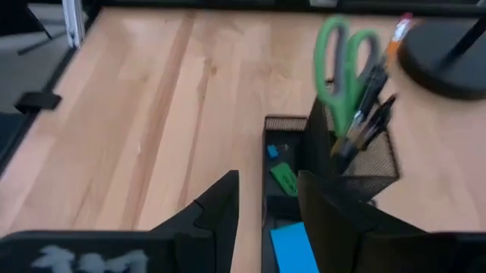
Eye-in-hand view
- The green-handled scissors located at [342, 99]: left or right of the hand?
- In the photo, the green-handled scissors located at [342, 99] is found to the right of the gripper.
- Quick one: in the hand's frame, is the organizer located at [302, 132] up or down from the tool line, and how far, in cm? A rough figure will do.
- In the gripper's own frame, the vertical correction needed to align with the organizer located at [302, 132] is 5 cm down.
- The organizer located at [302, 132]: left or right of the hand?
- In the photo, the organizer located at [302, 132] is found to the right of the gripper.
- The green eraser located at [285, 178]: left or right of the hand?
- In the photo, the green eraser located at [285, 178] is found to the right of the gripper.
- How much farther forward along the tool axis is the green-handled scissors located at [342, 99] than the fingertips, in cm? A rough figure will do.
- The forward distance from the fingertips along the approach axis to the green-handled scissors located at [342, 99] is 12 cm.
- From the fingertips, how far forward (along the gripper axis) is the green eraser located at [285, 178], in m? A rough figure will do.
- The forward offset of the green eraser located at [285, 178] from the gripper's fingertips along the gripper's pointing direction is 0.15 m.
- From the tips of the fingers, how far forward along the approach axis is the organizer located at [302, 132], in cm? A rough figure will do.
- The fingertips would draw even with the organizer located at [302, 132] after a forward move of 20 cm.
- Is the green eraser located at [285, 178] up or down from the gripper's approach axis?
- In the gripper's own frame, pointing straight at the green eraser located at [285, 178] requires the gripper to move down.
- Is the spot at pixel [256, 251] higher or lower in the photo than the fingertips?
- In the photo, the spot at pixel [256, 251] appears lower than the fingertips.
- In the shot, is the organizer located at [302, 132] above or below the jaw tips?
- In the shot, the organizer located at [302, 132] is above the jaw tips.
